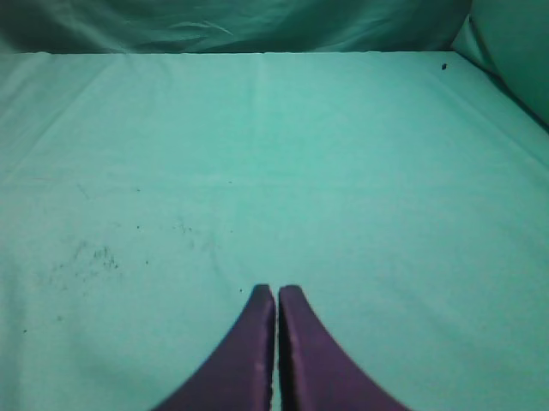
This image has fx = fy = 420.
### ok so the spot at pixel [314, 34] and the spot at pixel [348, 128], which one is further away from the camera in this shot
The spot at pixel [314, 34]

### How far away from the viewer does the spot at pixel [410, 154] sit? Report lengths in millimetres.
427 mm

### Which is further off, the spot at pixel [465, 52] or the spot at pixel [63, 271]?
The spot at pixel [465, 52]

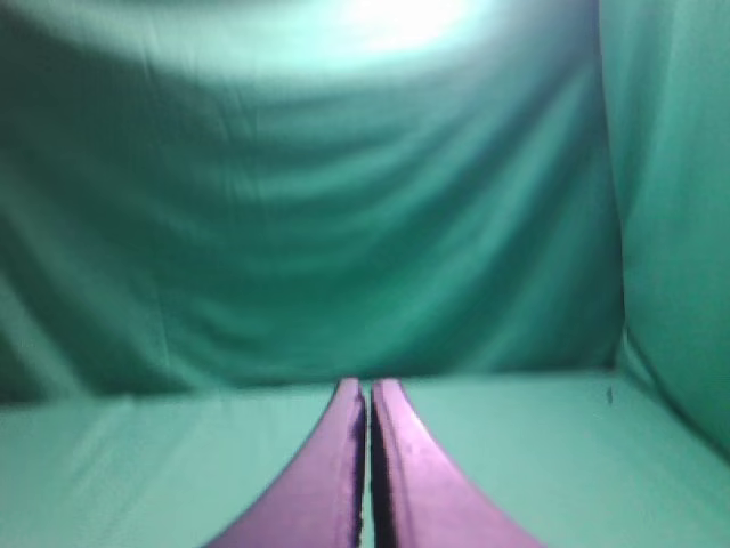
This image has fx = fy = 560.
### ok so the spot at pixel [493, 500] and the spot at pixel [453, 440], which one is further away from the camera in this shot
The spot at pixel [453, 440]

### How far away from the viewer does the spot at pixel [107, 39] sit? Report lengths in millimetres.
705 mm

